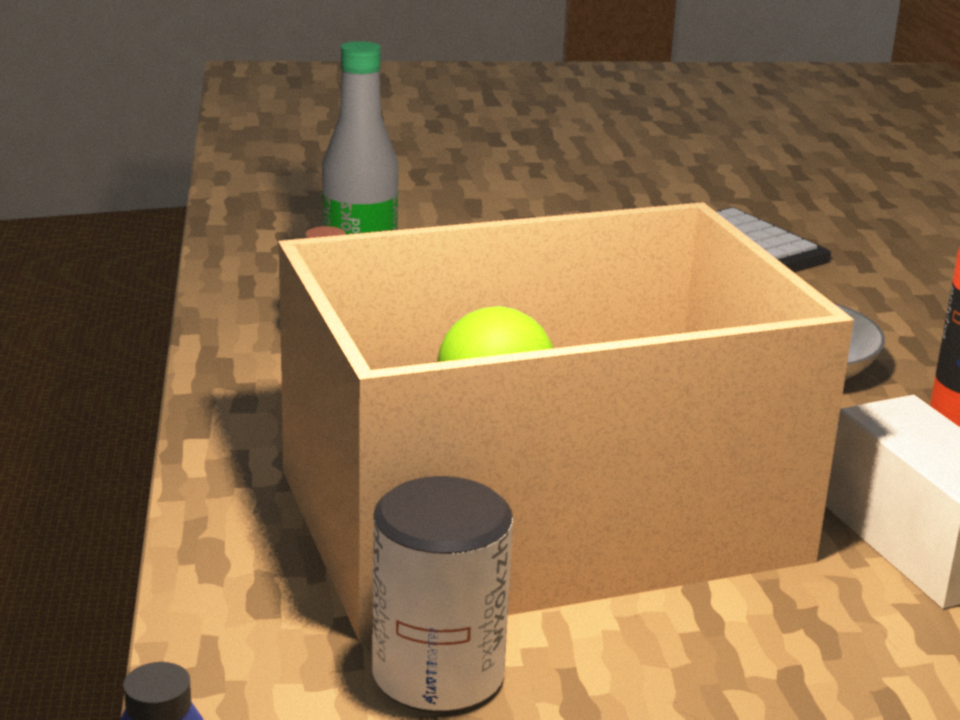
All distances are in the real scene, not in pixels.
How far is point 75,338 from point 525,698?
2.49m

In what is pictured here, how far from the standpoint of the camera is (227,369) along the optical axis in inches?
48.03

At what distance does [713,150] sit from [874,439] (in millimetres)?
785

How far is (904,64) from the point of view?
82.10 inches

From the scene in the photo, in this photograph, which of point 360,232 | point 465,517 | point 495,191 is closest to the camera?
point 465,517

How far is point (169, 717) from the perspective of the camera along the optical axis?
0.72m

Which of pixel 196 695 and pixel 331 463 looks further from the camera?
pixel 331 463

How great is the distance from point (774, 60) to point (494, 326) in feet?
11.38

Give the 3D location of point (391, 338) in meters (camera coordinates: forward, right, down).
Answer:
(1.057, -0.059, -0.014)

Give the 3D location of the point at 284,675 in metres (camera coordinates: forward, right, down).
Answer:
(0.884, -0.109, 0.176)

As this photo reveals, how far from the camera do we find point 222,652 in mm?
901

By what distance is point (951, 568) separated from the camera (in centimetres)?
95.1

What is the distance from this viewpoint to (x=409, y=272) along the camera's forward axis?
104.0 centimetres

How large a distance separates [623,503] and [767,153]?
88.9 cm

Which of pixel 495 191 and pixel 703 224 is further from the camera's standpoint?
pixel 495 191

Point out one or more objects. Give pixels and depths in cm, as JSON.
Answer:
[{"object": "can", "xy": [440, 592], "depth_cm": 82.1}]

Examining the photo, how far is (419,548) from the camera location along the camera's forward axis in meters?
0.81

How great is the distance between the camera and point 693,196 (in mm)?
1604
